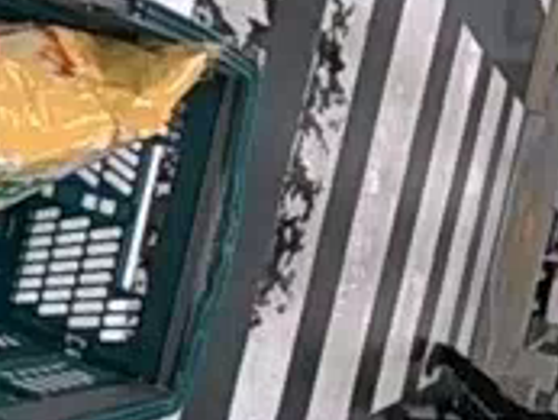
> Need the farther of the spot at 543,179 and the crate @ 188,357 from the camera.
The spot at 543,179.
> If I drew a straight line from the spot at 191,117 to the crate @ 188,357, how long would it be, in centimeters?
Around 13.3 centimeters.
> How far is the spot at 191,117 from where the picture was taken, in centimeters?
Around 39.2 centimeters.
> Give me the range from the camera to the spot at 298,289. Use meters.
Around 2.763 meters.
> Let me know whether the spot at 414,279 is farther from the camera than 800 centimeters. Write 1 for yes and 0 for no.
0
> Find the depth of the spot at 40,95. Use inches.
Around 9.5 inches.
